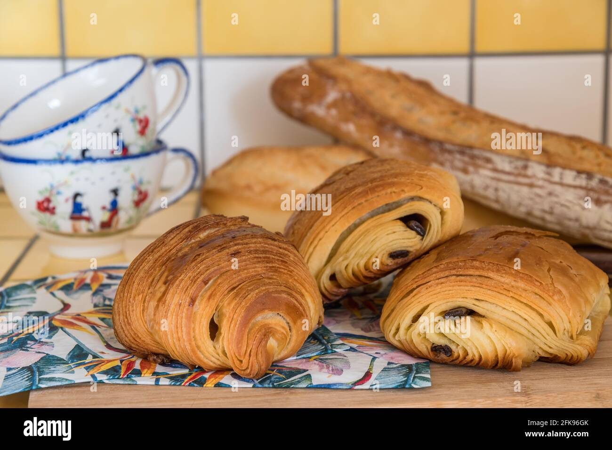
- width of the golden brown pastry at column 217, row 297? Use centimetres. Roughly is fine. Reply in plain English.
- 11 centimetres, roughly.
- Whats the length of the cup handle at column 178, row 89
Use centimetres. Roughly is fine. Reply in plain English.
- Approximately 5 centimetres.
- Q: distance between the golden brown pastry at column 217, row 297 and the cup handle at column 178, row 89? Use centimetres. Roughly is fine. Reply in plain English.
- Roughly 28 centimetres in a straight line.
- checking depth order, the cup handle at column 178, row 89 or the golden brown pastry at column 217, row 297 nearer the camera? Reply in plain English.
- The golden brown pastry is in front.
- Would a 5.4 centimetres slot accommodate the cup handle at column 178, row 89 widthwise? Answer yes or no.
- Yes
